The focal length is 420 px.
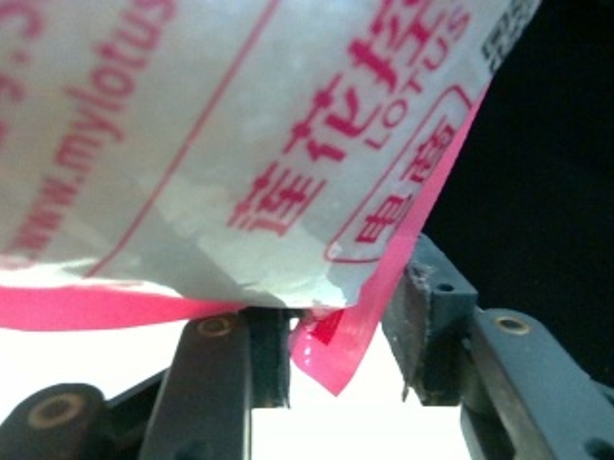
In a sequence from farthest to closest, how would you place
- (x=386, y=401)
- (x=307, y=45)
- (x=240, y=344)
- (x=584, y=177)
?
1. (x=584, y=177)
2. (x=386, y=401)
3. (x=240, y=344)
4. (x=307, y=45)

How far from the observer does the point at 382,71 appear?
0.198 feet

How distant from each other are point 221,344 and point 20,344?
123 millimetres

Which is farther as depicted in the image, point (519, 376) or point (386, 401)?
point (386, 401)

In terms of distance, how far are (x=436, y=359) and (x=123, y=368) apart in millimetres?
122

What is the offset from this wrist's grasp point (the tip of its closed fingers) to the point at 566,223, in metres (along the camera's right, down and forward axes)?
(0.134, -0.011, 0.115)

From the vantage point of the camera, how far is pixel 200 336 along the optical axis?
0.069 m

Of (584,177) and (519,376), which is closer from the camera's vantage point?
(519,376)

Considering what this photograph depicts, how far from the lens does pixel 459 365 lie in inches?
3.02

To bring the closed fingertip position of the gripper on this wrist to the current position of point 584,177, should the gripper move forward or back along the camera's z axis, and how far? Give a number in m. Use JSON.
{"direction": "forward", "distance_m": 0.112}

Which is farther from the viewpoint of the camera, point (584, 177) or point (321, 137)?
point (584, 177)

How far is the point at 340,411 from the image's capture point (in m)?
0.169

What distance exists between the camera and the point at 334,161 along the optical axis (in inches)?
2.65

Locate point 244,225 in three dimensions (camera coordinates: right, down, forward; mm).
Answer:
(-9, -1, 62)

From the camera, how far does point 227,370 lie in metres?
0.061

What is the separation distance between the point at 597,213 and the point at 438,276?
0.642ft

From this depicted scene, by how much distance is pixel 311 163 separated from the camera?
2.33 inches

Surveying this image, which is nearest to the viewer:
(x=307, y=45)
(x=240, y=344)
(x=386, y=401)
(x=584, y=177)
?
(x=307, y=45)

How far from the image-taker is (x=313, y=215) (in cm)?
6.3

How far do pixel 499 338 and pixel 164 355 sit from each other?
0.439ft

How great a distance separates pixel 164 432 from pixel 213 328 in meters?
0.022

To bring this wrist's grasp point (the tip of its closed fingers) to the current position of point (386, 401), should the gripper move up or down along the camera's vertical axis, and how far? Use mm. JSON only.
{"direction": "down", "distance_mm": 67}

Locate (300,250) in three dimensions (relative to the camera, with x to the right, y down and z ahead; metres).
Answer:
(-0.001, 0.003, 0.064)

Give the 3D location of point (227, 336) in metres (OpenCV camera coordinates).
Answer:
(-0.013, 0.018, 0.069)

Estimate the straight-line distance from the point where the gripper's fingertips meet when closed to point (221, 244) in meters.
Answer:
0.058

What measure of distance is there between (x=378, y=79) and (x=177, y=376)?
0.052 metres

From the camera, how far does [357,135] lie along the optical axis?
0.066m
